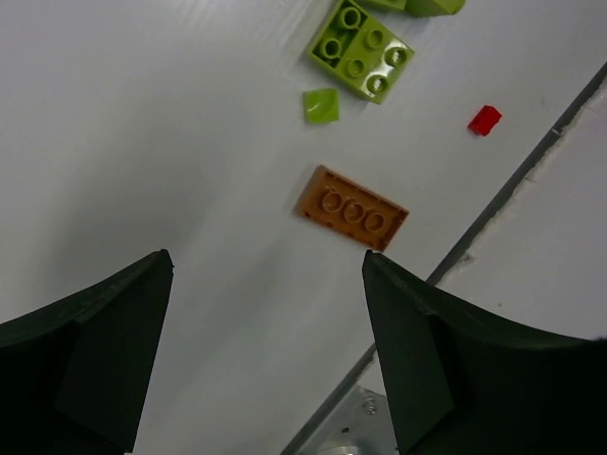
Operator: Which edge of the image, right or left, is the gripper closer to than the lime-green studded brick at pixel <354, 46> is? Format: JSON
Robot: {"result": "left"}
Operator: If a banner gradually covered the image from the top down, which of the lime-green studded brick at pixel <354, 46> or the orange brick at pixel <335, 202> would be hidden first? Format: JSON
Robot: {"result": "the lime-green studded brick"}
